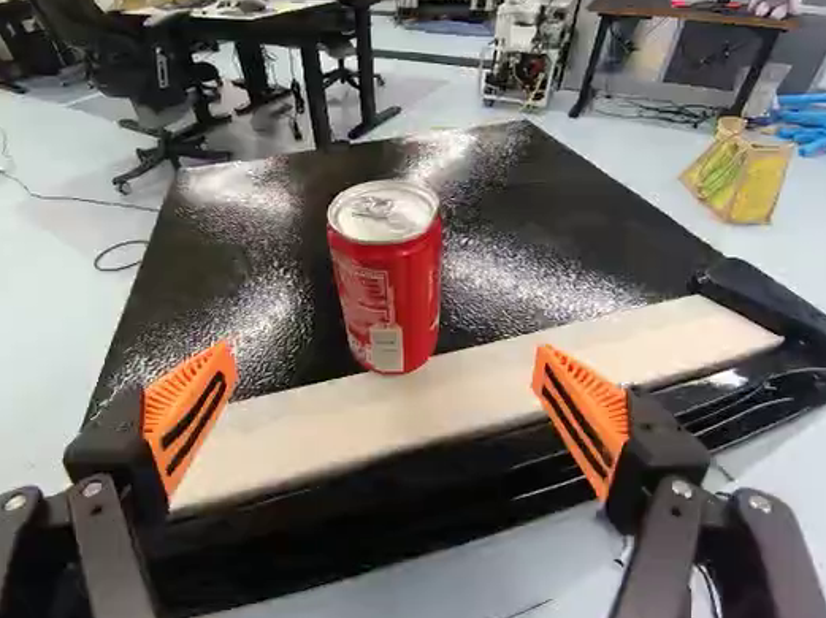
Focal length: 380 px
Give me the longest visible dimension of the red soda can. Measure in cm. Roughly is fine. Just the number. 11
Can I get the width of the red soda can? Measure in cm. Roughly is fine. Just the number. 5
How far does the pale strip sit from the dark fitting? Measure in cm. Roughly is fine. Just the number. 30
What depth does the camera see the pale strip at? Measure in cm. Roughly is fine. Just the number. 21
